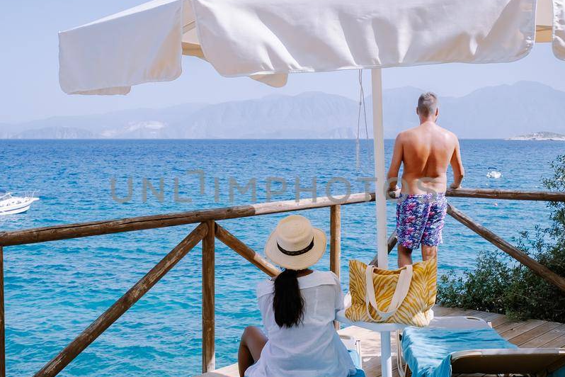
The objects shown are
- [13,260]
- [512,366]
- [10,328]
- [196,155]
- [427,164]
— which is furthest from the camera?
[196,155]

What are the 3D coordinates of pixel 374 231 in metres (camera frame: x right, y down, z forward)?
(2.99, 1.40, 21.05)

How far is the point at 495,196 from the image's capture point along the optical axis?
5.55 m

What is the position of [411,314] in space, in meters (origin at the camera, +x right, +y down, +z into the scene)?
(0.57, 0.56, 2.87)

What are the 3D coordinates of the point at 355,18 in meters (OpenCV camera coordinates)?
(0.22, -0.51, 1.95)

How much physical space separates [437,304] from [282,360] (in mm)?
3324

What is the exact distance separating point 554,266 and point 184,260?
12.7m

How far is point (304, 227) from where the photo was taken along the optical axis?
108 inches

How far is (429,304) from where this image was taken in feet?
9.51

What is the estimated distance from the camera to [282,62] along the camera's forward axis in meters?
1.94

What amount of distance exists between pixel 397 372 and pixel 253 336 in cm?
118

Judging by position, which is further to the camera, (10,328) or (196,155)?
(196,155)

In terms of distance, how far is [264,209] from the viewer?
4.54m

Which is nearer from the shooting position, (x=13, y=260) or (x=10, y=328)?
(x=10, y=328)

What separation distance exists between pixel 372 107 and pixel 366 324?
1.05 m

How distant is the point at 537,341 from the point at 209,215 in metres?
2.50

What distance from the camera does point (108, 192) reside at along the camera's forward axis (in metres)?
37.4

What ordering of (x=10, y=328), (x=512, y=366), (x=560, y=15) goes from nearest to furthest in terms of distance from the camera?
(x=560, y=15), (x=512, y=366), (x=10, y=328)

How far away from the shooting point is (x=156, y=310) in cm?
1230

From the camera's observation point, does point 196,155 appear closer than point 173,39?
No

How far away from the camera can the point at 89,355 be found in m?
9.84

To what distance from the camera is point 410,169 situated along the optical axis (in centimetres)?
502

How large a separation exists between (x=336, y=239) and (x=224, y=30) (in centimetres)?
351
